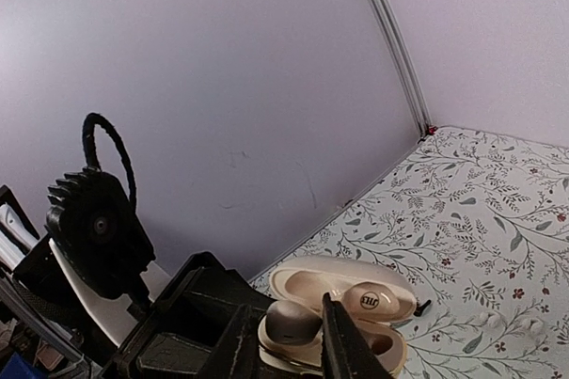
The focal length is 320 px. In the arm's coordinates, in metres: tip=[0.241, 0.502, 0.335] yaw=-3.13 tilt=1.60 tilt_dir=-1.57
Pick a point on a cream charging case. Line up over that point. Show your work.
Cream charging case: at (301, 279)
Spot straight below the gripper: (291, 317)
Error right in the picture ≈ 0.004 m
Error up in the picture ≈ 0.015 m
Picture right, in the arm's axes = (cos(yaw), sin(yaw)) = (cos(-3.13), sin(-3.13)) = (-1.000, -0.012)
Picture up, in the arm's axes = (-sin(yaw), cos(yaw)) = (0.012, -1.000)
Move = error right × picture right + error up × picture up = 0.004 × (-1.000, -0.012) + 0.015 × (0.012, -1.000) = (-0.004, -0.015) m
New position = tip + move = (0.241, 0.502) + (-0.004, -0.015) = (0.237, 0.487) m
Length of the move = √((-0.004)² + (-0.015)²) = 0.016 m
Already lined up (within 0.02 m)? 0.016 < 0.02, so yes
